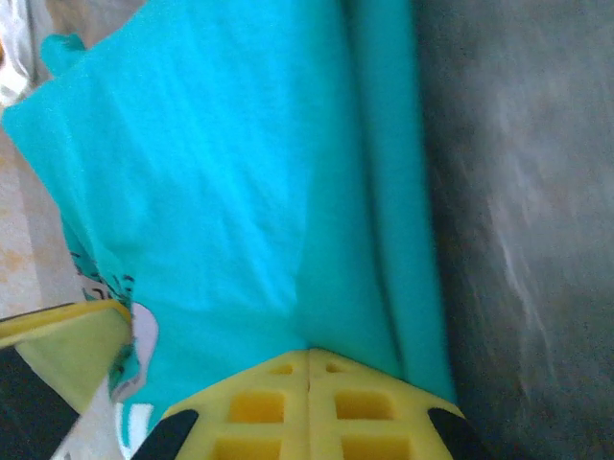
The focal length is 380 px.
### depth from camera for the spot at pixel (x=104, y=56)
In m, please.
roughly 0.123 m

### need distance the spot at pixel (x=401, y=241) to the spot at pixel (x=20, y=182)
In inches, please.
roughly 22.4 in

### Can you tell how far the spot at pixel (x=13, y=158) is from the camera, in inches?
roughly 21.1 in

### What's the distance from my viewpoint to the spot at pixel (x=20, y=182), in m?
roughly 0.481 m

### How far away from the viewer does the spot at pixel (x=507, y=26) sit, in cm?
roughly 6.2 cm

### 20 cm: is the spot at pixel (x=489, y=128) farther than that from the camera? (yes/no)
no

